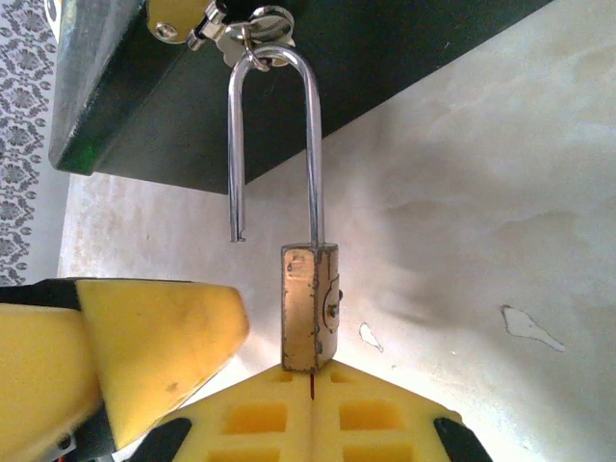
Input: Could you estimate how far the spot at (x=426, y=127) is from the camera (meters)? Number only.
Output: 0.125
Input: Between the spot at (x=426, y=127) and the spot at (x=377, y=298), what's the distance (meters)? Number only.
Output: 0.061
Input: How far from the camera would you say the spot at (x=561, y=52) is (meters)? Number only.
Output: 0.097
